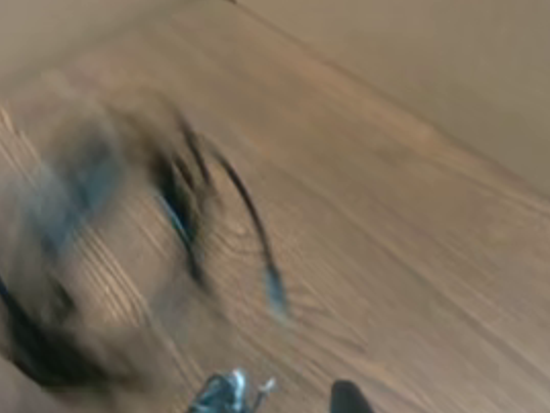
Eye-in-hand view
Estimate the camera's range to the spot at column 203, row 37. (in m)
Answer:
0.974 meters
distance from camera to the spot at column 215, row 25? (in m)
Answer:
0.999 meters
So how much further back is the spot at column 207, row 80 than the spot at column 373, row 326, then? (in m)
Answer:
0.302 meters
